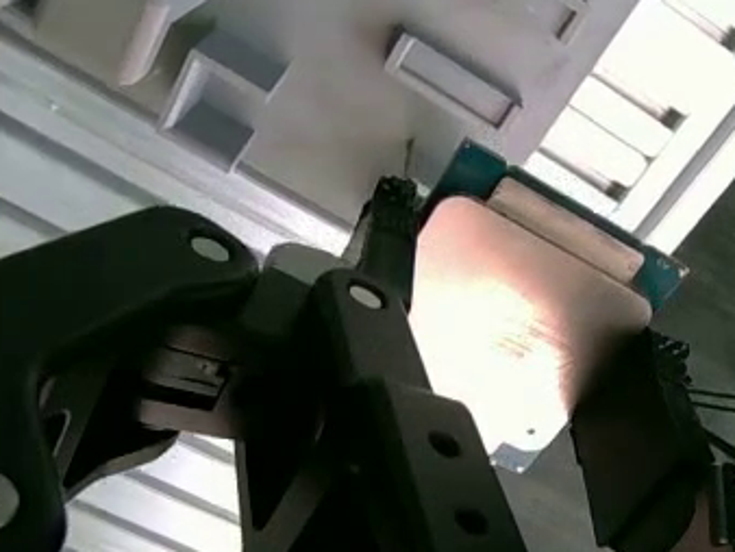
**Now determine: point (18, 177) or point (525, 207), which is farther from the camera?
[A] point (525, 207) [B] point (18, 177)**
B

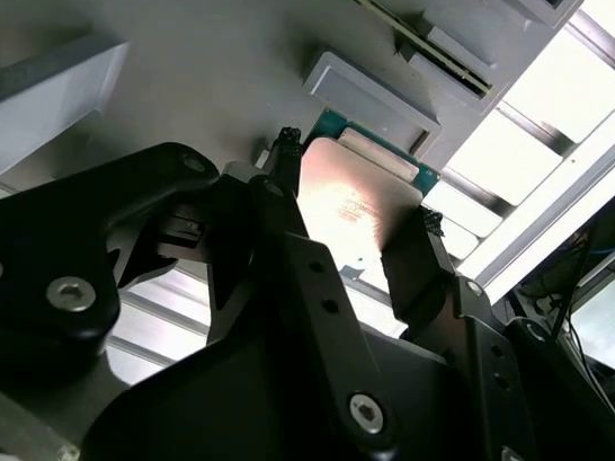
**Now determine: point (462, 40) or point (39, 94), which is farther from the camera?
[A] point (39, 94) [B] point (462, 40)**
B

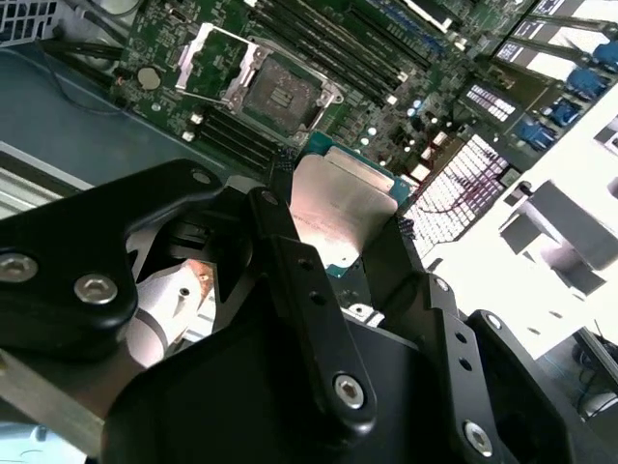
**Now determine: point (440, 114) or the cpu at (339, 218), which is farther from the camera?
[A] the cpu at (339, 218) [B] point (440, 114)**
B

